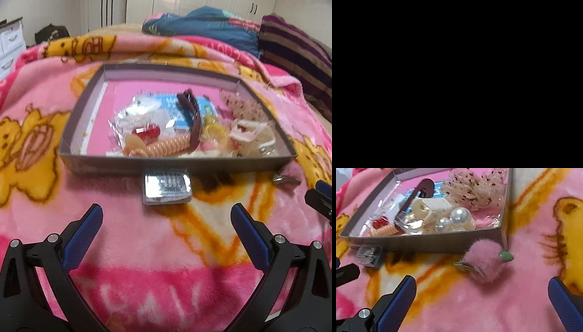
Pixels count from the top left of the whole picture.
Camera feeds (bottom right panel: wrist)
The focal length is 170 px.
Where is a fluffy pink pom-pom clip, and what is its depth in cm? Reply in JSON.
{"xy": [483, 261], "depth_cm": 13.8}
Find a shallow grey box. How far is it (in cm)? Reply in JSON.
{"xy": [434, 244], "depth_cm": 18.1}
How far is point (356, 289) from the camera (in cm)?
19.3
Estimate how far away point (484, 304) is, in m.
0.143
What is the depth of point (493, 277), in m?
0.138
